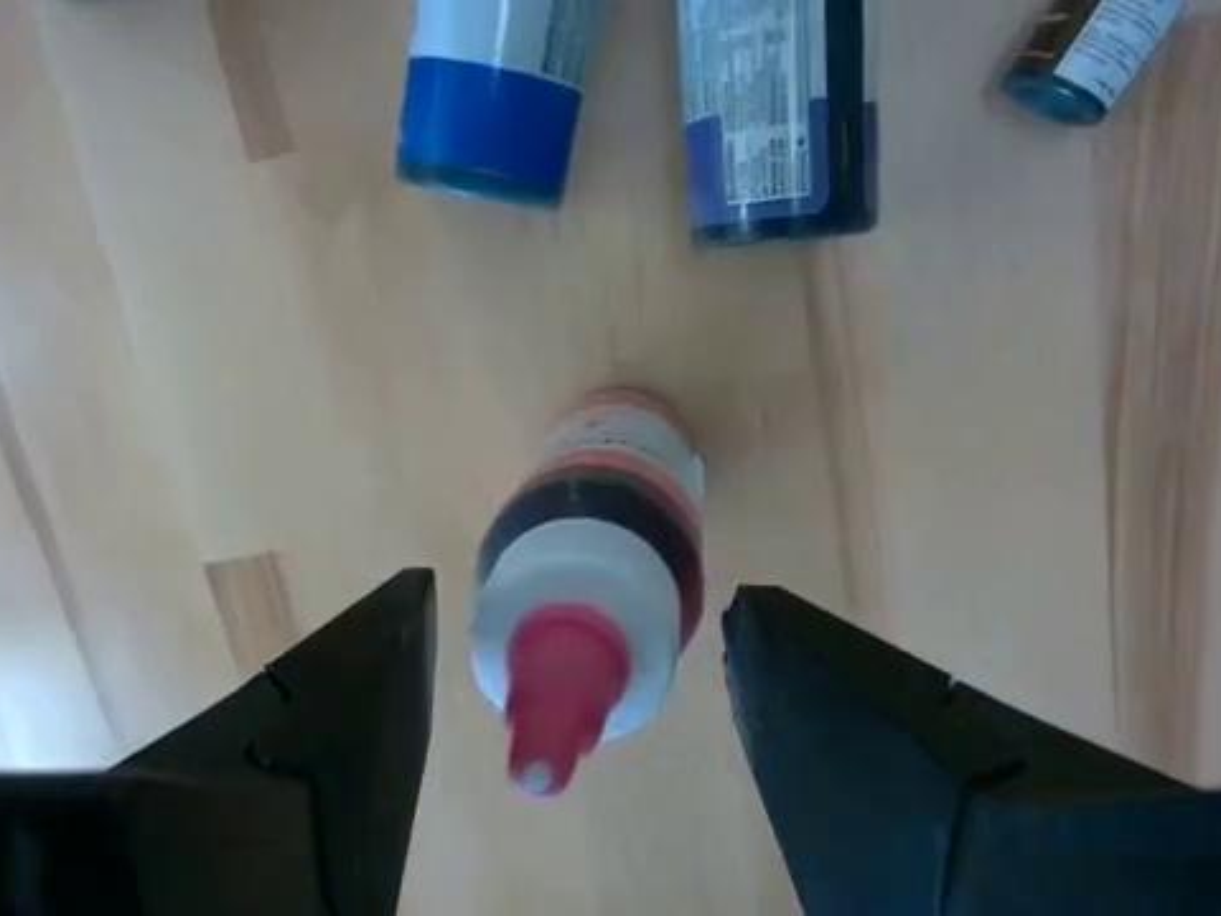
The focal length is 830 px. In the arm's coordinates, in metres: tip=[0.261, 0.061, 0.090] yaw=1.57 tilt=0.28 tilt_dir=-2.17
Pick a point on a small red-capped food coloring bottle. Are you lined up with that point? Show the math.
Small red-capped food coloring bottle: at (586, 573)
Going straight down, the gripper lands at: (587, 611)
Offset right in the image ≈ 0.001 m
Offset up in the image ≈ 0.009 m
Image right, in the arm's axes = (cos(yaw), sin(yaw)) = (cos(1.57), sin(1.57)) = (0.001, 1.000)
Image up, in the arm's axes = (-sin(yaw), cos(yaw)) = (-1.000, 0.001)
Move = offset right · image right + offset up · image up = 0.001 · (0.001, 1.000) + 0.009 · (-1.000, 0.001) = (-0.009, 0.001) m
New position = tip + move = (0.261, 0.061) + (-0.009, 0.001) = (0.252, 0.062) m
Distance to move = √((-0.009)² + 0.001²) = 0.009 m
Lined up (within 0.02 m)? 0.009 < 0.02, so yes
